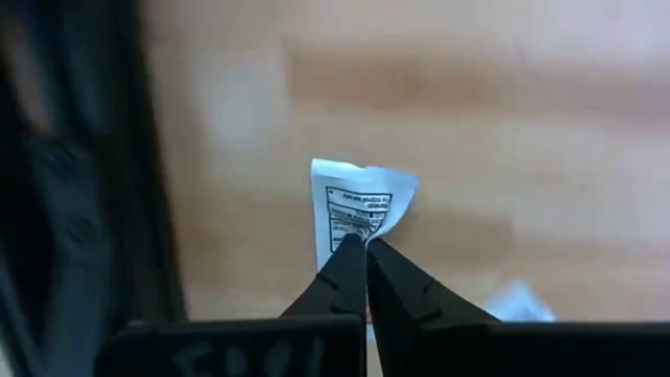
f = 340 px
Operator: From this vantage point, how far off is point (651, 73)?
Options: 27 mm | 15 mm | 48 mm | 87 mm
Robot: 87 mm
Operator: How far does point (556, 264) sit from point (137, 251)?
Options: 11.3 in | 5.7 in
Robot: 5.7 in
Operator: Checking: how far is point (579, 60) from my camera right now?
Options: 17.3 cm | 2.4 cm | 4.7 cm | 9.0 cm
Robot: 9.0 cm
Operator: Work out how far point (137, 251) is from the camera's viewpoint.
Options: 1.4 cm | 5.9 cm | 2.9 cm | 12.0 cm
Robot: 12.0 cm
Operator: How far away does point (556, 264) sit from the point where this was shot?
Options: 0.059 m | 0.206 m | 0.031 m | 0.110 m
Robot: 0.110 m
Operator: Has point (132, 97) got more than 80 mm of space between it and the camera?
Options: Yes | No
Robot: Yes
